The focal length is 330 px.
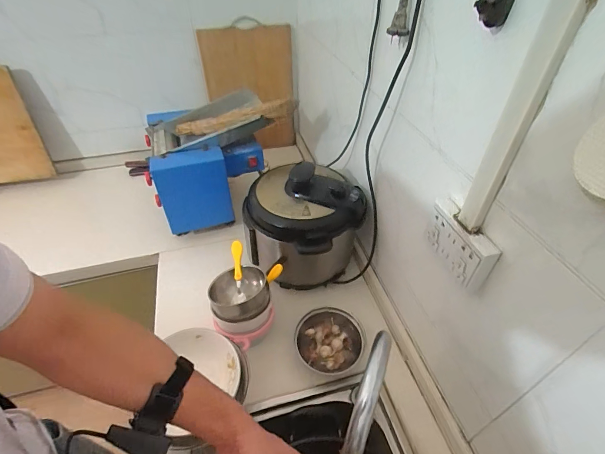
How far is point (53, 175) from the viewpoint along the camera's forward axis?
1.197m

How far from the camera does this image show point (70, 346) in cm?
34.0

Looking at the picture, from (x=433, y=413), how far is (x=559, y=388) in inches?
12.00

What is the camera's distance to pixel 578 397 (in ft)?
1.191

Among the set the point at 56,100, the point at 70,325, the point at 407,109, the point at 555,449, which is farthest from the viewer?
the point at 56,100

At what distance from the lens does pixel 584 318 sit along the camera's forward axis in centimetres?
34.2

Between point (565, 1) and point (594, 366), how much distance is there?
0.345 metres

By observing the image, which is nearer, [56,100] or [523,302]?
[523,302]

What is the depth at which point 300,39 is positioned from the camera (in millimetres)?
1226

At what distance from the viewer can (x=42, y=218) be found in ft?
3.765

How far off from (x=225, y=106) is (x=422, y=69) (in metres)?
0.584

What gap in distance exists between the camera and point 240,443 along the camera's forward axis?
40.1cm

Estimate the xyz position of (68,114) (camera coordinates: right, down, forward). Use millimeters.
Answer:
(-823, -396, 1162)

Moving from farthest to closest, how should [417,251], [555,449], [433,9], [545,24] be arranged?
[417,251]
[433,9]
[555,449]
[545,24]

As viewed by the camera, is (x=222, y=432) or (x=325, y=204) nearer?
(x=222, y=432)

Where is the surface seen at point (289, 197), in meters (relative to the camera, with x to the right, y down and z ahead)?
(-0.029, -0.067, 0.752)

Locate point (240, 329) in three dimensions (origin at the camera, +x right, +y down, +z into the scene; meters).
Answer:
(-0.129, 0.213, 0.686)

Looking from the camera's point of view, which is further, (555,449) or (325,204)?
(325,204)

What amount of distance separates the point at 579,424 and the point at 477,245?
220mm

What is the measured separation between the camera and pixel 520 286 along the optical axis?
0.420m

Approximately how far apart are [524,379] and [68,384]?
54.5 cm

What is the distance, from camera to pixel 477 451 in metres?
0.560

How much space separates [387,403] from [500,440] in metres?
0.189
